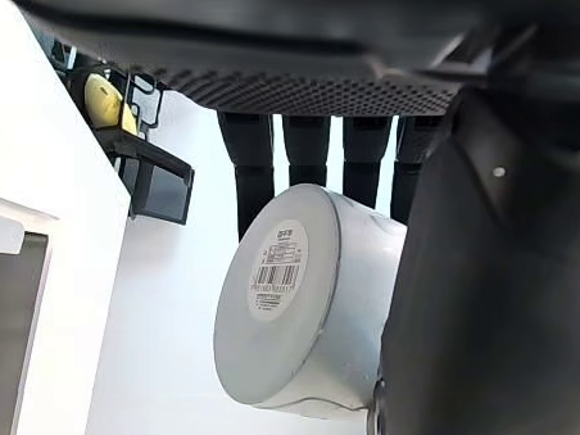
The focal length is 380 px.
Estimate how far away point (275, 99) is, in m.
0.087
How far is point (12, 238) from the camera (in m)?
0.331
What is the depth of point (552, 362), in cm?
5.2
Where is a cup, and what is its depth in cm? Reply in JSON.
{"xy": [294, 298], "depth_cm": 10.1}
